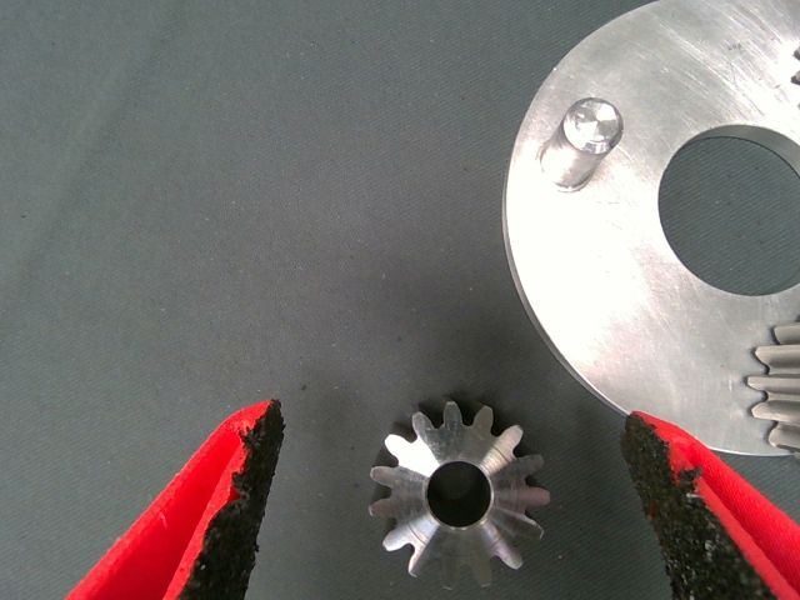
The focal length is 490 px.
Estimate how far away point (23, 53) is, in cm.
15.4
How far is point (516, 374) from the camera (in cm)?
14.0
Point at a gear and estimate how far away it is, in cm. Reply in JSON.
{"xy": [459, 500], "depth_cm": 12.1}
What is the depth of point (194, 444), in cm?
13.9
